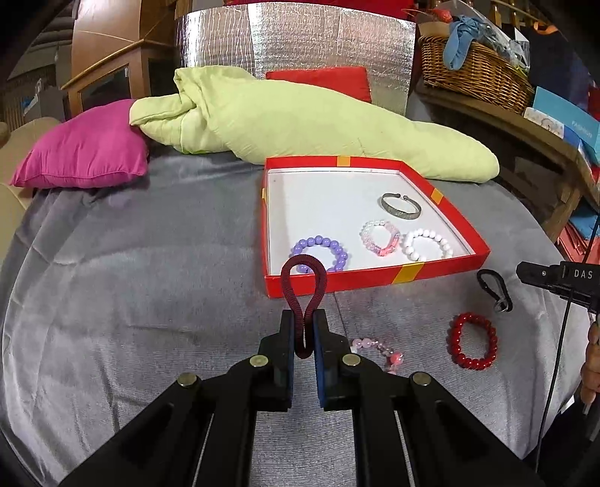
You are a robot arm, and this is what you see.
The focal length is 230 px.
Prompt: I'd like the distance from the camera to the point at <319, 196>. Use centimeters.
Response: About 32.5 cm from the camera.

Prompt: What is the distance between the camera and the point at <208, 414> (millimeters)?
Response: The camera is 62 mm from the point at <208, 414>.

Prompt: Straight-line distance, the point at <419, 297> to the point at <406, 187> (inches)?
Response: About 9.3 in, straight-line.

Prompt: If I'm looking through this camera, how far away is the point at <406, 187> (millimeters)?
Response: About 360 mm.

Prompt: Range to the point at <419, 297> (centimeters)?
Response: Roughly 20.3 cm from the viewpoint.

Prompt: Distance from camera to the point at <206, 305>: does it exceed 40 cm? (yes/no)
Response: No

